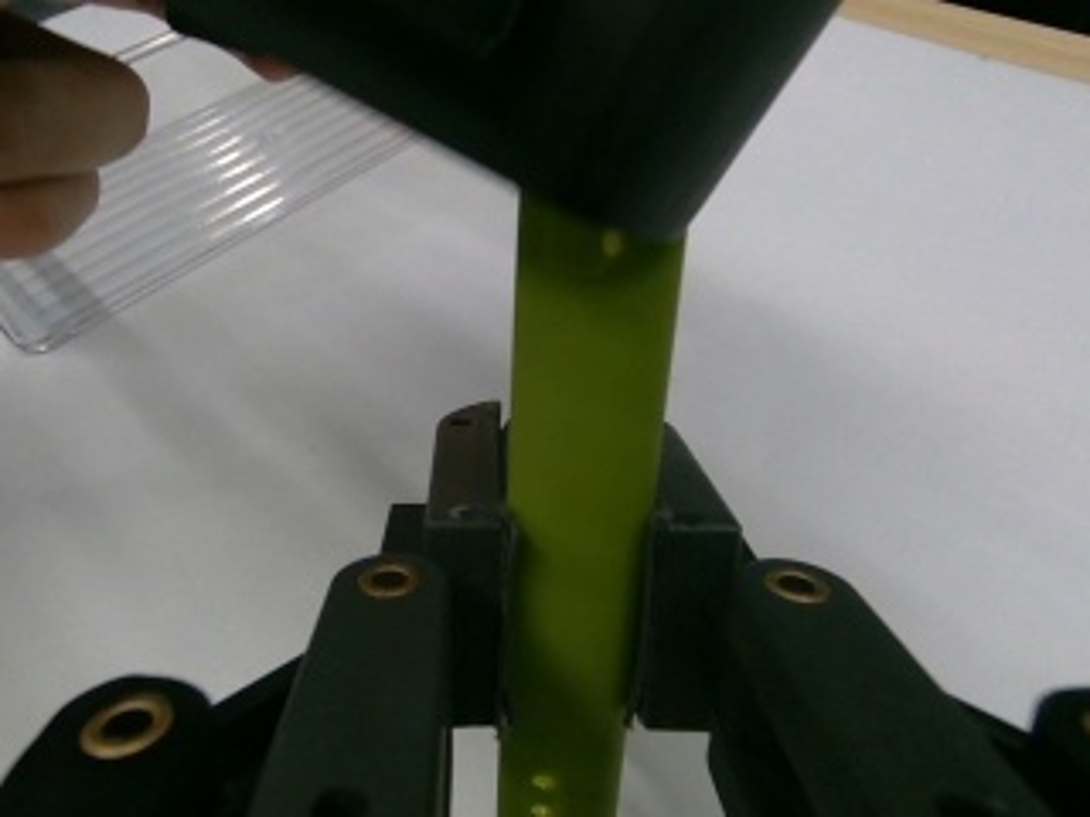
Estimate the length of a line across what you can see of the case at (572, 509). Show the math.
Actual size ≈ 1.4 cm
Endpoints: (509, 506), (648, 513)
Size in pixels = sqrt((648 - 509)^2 + (513 - 506)^2) = 139 px
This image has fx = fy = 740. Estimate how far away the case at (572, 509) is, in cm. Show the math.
Depth = focal length * actual size / size in pixels = 740 * 1.4 / 139 = 7.5 cm
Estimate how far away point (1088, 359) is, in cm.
20.7
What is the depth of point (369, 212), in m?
0.275
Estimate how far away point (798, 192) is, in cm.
26.3
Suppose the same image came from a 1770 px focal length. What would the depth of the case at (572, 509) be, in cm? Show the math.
Depth = focal length * actual size / size in pixels = 1770 * 1.4 / 139 = 17.8 cm
